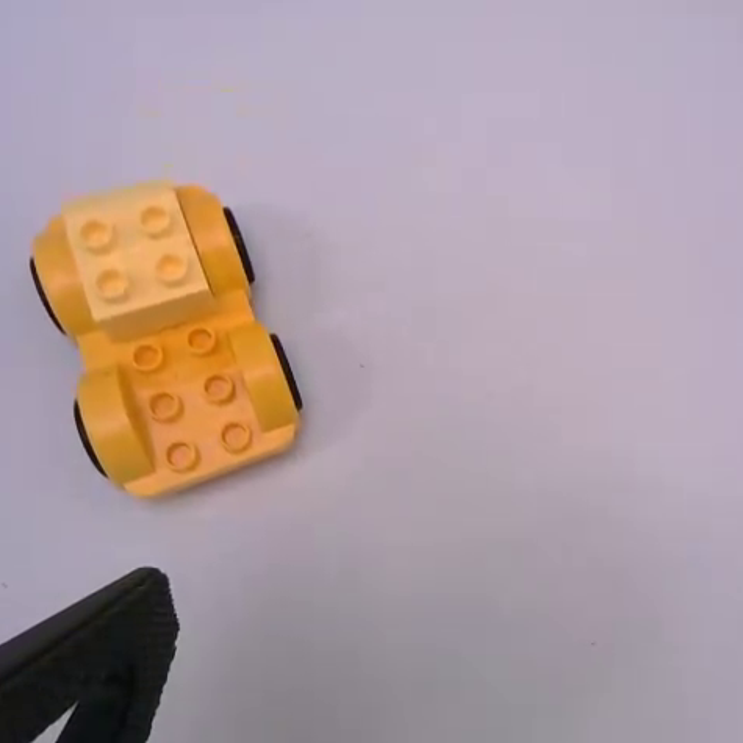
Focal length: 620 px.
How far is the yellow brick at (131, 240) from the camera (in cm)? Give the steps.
Physical size ≈ 4.2 cm
Endpoints: (116, 191), (159, 328)
Size in the image = √((159 − 116)² + (328 − 191)²) = 144 px
Depth = focal length × physical size / size in the image = 620 × 4.2 / 144 = 18.1 cm
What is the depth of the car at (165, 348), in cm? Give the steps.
Physical size ≈ 8.9 cm
Endpoints: (109, 192), (212, 478)
Size in the image = √((212 − 109)² + (478 − 192)²) = 304 px
Depth = focal length × physical size / size in the image = 620 × 8.9 / 304 = 18.2 cm
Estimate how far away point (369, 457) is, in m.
0.211
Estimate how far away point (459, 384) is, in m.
0.225
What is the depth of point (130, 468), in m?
0.172
